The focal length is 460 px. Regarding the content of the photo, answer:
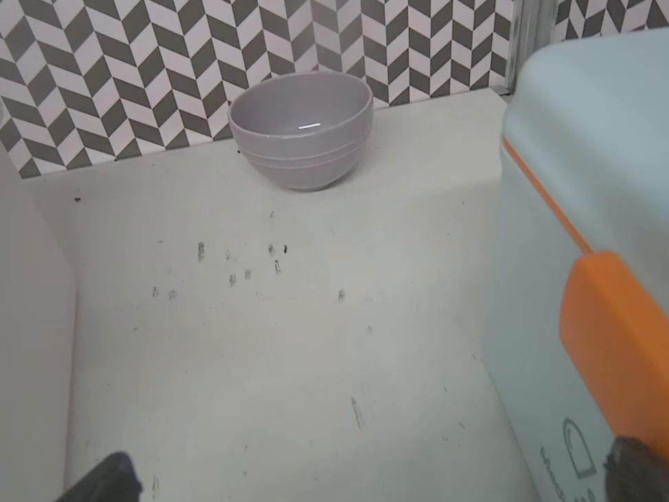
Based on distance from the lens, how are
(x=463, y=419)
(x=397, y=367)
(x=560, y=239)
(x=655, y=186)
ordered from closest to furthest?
(x=655, y=186) < (x=560, y=239) < (x=463, y=419) < (x=397, y=367)

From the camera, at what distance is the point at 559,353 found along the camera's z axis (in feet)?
0.506

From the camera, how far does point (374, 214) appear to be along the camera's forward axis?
1.191ft

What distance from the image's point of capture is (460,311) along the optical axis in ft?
0.952

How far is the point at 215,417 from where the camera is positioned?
0.251 metres

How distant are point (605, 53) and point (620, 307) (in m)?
0.086

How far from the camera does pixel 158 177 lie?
42.4 cm

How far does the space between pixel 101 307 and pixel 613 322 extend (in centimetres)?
30.3

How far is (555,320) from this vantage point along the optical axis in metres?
0.152

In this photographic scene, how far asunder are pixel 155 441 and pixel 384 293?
0.502ft

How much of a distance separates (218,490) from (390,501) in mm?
79

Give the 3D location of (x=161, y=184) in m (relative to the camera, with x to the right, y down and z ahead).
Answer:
(-0.156, -0.057, 0.416)

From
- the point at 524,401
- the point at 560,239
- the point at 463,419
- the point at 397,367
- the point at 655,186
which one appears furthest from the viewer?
the point at 397,367

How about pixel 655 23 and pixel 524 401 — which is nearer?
pixel 524 401

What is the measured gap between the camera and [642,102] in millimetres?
121

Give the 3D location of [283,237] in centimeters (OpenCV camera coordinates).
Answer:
(-3.8, -1.1, 35.2)

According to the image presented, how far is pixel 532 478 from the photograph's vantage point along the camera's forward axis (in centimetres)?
21.6

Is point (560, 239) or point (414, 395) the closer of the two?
point (560, 239)

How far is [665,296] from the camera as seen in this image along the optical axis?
0.098m

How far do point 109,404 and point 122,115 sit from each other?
311 millimetres

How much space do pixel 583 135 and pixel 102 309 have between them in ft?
0.982

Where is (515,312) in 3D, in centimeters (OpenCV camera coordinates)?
(7.5, 2.3, 19.4)

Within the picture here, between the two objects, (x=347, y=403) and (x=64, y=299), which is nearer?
(x=347, y=403)
